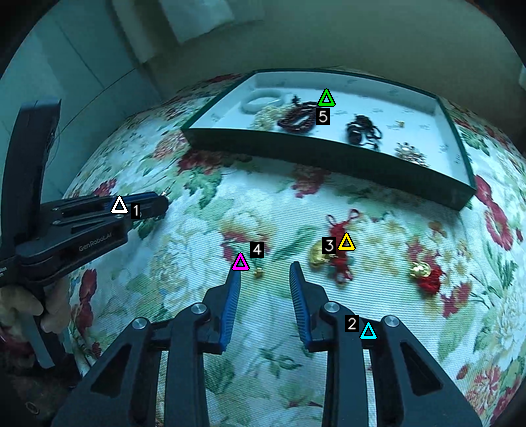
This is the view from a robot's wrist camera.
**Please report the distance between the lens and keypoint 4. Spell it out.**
six inches

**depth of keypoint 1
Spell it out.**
five inches

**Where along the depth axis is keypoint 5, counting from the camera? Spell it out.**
ten inches

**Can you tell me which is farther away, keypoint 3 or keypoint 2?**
keypoint 3

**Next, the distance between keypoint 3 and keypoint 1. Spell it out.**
seven inches

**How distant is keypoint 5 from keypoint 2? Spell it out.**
twelve inches

